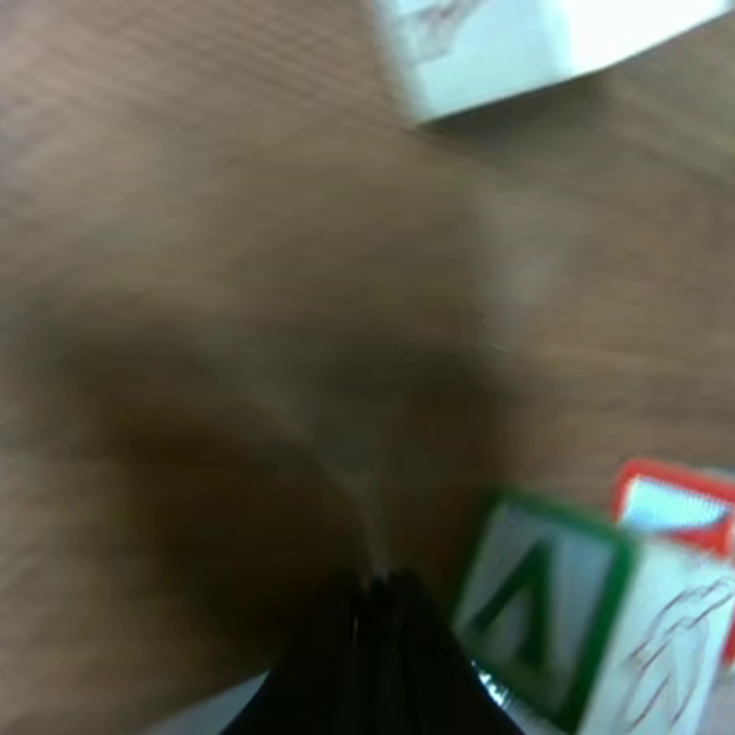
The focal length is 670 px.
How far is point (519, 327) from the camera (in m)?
0.11
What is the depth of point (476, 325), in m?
0.10
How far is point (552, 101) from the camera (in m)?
0.11
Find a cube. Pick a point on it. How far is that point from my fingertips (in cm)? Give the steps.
Where the fingertips would meet: pixel (368, 603), depth ≈ 9.5 cm
Cube: pixel (599, 605), depth ≈ 8.9 cm
Forward = object depth - fingertip depth = 8.9 - 9.5 = -0.6 cm
Right of the fingertips ≈ 3.1 cm
Down from the fingertips ≈ -0.2 cm
Total distance = √(forward² + right² + down²) = √((-0.6)² + 3.1² + (-0.2)²) = 3.2 cm
